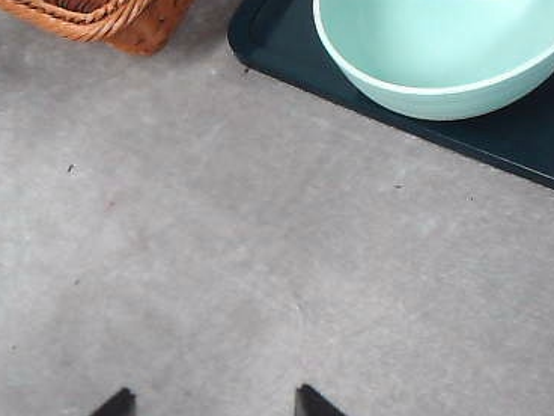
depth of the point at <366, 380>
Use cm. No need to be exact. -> 30 centimetres, roughly.
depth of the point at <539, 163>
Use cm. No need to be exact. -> 32 centimetres, roughly.
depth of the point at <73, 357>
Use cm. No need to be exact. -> 35 centimetres, roughly.
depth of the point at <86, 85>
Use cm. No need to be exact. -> 43 centimetres, roughly.
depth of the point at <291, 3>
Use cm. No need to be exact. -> 41 centimetres, roughly.
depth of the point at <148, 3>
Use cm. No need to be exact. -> 36 centimetres, roughly.
